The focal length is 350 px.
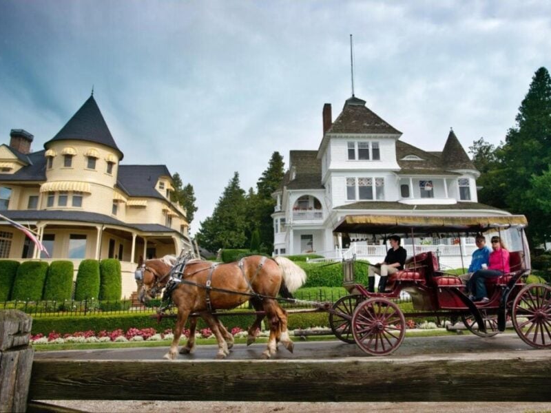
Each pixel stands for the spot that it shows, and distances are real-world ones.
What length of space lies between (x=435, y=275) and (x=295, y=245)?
26755mm

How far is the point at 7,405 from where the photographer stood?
254cm

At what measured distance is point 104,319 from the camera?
13.1m

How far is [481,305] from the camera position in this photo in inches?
278

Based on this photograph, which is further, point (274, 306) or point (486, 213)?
point (486, 213)

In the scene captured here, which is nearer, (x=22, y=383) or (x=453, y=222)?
(x=22, y=383)

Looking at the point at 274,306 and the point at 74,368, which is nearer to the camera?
the point at 74,368

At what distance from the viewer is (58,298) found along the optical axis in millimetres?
20945

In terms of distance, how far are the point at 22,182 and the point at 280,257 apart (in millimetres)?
29889

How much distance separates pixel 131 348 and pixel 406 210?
22013mm

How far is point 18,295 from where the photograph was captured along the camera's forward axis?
21.0m

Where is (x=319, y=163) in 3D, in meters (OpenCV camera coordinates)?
(5.13, -4.90, 39.10)

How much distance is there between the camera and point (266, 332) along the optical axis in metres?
12.3

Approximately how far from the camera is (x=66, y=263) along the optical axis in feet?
71.9

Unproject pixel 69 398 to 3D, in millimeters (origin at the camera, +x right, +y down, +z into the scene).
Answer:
(-1532, 1440, 2716)

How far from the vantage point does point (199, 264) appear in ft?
25.7

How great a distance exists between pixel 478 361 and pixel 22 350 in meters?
3.37

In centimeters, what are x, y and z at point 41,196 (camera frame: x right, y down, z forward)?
(-1814, -78, 2842)

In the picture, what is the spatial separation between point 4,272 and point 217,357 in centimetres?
2082

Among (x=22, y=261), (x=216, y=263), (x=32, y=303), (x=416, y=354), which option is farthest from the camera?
(x=22, y=261)

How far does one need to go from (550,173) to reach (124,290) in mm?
34079

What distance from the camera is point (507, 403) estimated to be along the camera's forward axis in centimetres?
524

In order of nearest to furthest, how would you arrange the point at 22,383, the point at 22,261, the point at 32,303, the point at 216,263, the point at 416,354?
the point at 22,383, the point at 416,354, the point at 216,263, the point at 32,303, the point at 22,261
